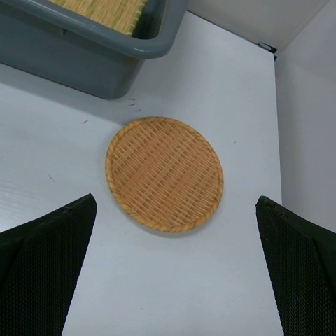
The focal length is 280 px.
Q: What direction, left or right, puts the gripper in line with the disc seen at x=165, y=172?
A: left
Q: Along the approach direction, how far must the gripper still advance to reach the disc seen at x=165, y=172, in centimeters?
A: 16.5
